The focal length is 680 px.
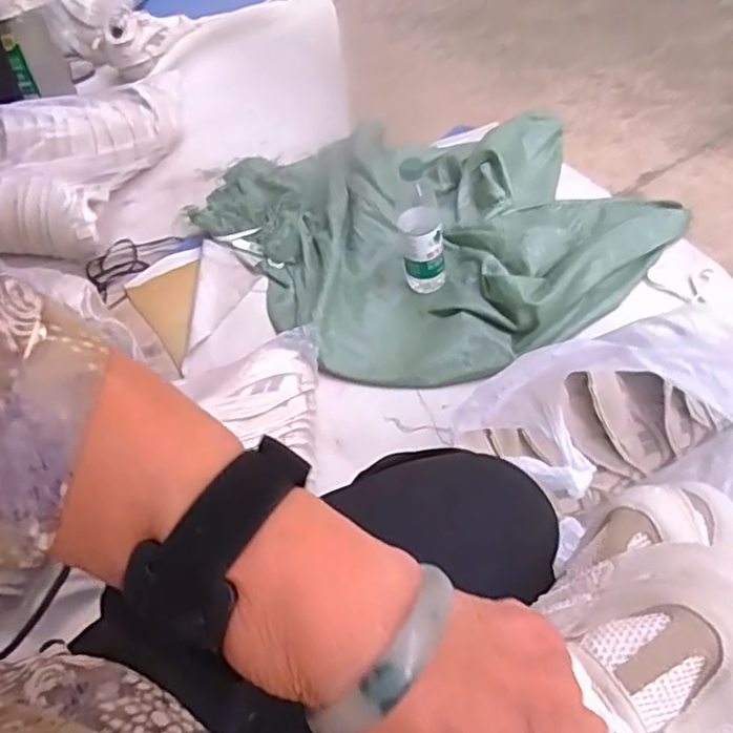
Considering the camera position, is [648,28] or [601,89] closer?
[601,89]

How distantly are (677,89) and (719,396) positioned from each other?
107.7cm

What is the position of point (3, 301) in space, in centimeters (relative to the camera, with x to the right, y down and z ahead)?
(-11.2, -2.0, 21.0)

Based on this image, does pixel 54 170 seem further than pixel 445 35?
No

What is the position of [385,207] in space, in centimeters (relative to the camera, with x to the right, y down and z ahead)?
(3.2, -26.4, 112.5)

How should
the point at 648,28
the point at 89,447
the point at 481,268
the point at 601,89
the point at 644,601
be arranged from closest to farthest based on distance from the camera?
the point at 89,447, the point at 644,601, the point at 481,268, the point at 601,89, the point at 648,28

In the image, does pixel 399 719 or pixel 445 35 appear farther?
pixel 445 35

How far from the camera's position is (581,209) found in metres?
1.11

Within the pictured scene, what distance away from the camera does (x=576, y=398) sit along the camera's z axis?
72.8cm

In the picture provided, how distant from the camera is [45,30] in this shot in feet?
4.98

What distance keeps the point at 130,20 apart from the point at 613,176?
3.765ft

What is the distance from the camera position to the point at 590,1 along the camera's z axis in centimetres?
158.5

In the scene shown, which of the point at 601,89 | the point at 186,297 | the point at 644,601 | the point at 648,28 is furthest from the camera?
the point at 648,28

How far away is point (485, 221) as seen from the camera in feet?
3.53

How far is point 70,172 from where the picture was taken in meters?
1.25

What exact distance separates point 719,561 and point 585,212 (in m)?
0.84

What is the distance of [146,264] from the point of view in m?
1.22

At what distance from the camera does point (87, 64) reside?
5.449ft

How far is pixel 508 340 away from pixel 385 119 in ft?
2.20

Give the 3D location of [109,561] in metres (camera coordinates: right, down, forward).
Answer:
(-0.081, 0.062, 0.215)

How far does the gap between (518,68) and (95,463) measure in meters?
1.45

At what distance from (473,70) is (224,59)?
0.59 metres

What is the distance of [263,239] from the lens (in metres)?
1.18
